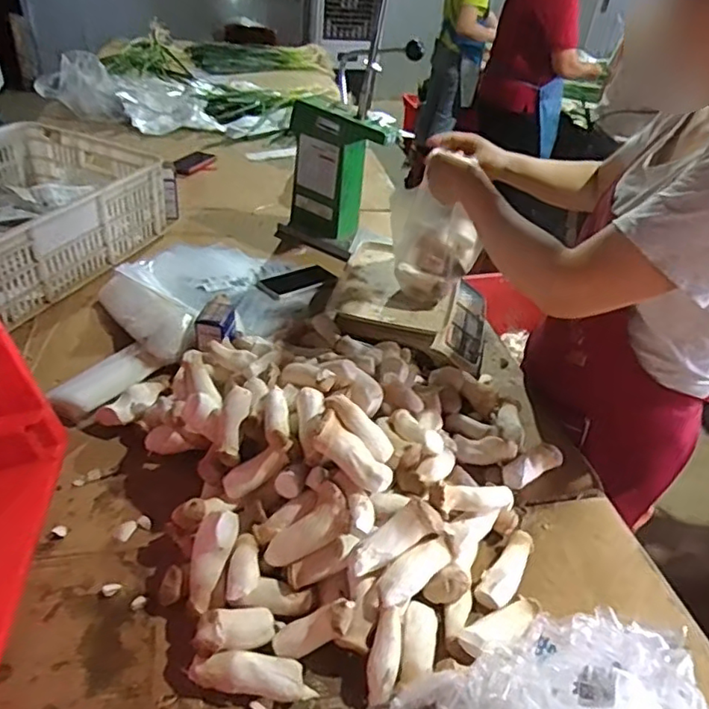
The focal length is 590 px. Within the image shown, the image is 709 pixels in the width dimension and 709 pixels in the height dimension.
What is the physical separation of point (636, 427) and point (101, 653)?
0.777 metres

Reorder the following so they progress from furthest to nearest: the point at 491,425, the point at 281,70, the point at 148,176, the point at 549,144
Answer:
the point at 549,144, the point at 281,70, the point at 148,176, the point at 491,425

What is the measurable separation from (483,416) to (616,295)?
28.9 centimetres

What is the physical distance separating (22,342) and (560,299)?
33.38 inches

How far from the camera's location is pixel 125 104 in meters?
1.810

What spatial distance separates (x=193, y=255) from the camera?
1.231 meters

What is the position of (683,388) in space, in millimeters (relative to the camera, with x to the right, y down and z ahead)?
(462, 47, 830)

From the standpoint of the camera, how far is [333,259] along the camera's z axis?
4.288ft

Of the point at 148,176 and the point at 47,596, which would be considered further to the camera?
the point at 148,176

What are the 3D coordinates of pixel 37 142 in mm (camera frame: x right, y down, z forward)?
(-712, -476, 1329)

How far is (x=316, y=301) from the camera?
1.157 m

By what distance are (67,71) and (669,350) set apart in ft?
5.869

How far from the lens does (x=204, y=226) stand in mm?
1344

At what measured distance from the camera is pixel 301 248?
4.398 feet

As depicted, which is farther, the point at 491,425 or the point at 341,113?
the point at 341,113

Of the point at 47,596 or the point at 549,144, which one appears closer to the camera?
the point at 47,596

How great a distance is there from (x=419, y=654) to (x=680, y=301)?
54.5 cm

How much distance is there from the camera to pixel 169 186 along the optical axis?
1.315m

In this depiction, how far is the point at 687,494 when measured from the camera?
193.0 centimetres

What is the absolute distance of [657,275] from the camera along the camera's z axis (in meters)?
0.712

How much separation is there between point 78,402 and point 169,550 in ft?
0.973

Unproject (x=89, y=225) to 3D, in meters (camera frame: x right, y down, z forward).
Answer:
(-0.490, -0.240, 1.093)

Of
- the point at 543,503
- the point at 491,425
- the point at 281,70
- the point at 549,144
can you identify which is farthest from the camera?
the point at 549,144
